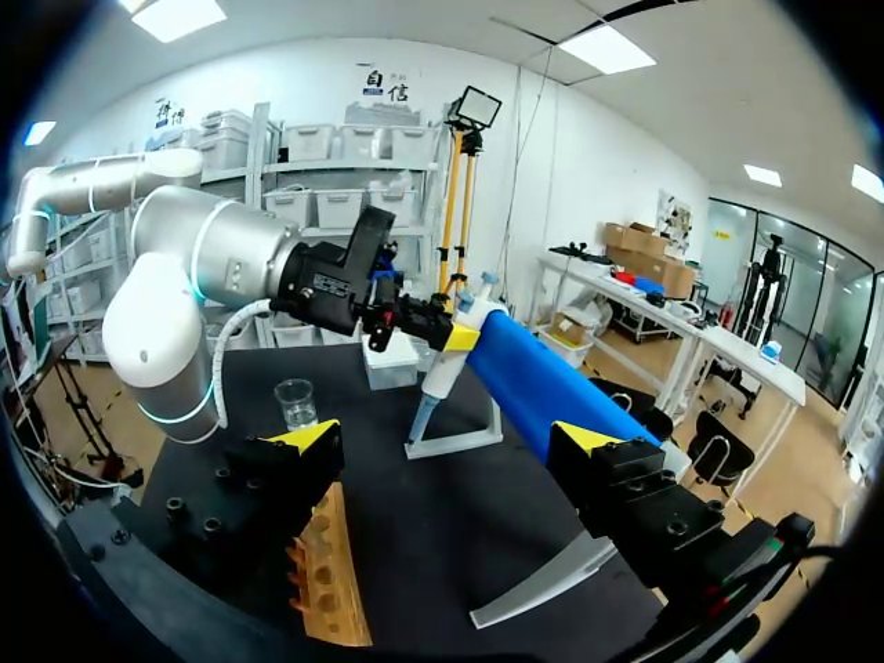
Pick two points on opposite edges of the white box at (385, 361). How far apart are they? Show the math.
True span ≈ 10.7 cm
Opposite edges: (365, 364), (417, 357)
Span in the image = sqrt((417 - 365)^2 + (364 - 357)^2) = 52 px
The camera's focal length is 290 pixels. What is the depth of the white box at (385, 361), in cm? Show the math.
Distance = focal length * true span / span in the image = 290 * 10.7 / 52 = 59.7 cm
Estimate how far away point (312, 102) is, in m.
1.585
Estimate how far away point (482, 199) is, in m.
2.350
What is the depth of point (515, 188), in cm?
240.9
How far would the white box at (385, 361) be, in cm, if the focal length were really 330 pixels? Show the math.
Distance = focal length * true span / span in the image = 330 * 10.7 / 52 = 67.9 cm
